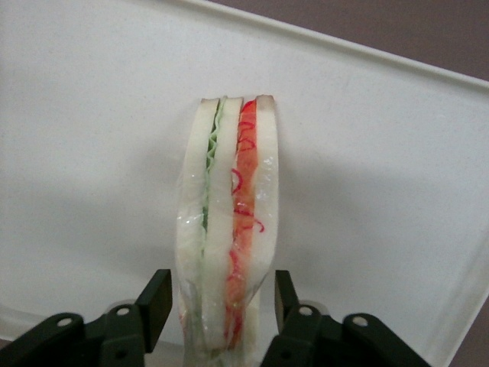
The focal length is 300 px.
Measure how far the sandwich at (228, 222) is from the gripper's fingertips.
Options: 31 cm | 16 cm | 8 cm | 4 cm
4 cm
